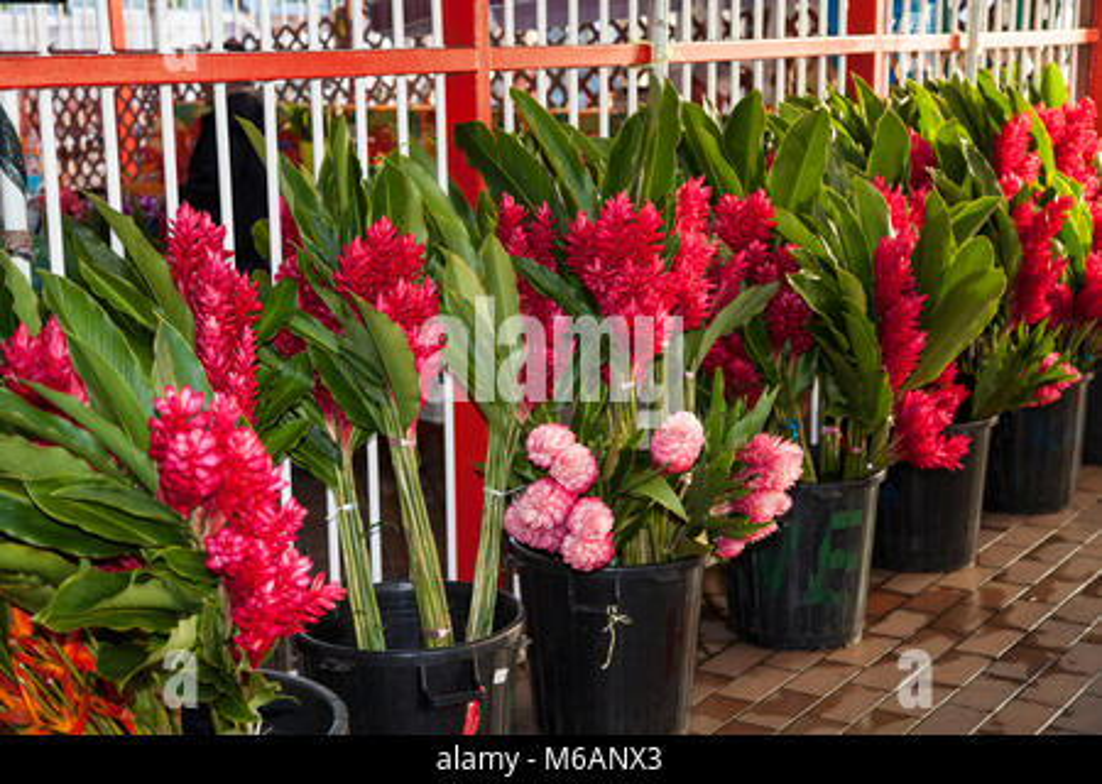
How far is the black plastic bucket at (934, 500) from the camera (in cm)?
338.7
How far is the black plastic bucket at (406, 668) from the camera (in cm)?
208.0
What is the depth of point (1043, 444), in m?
3.869
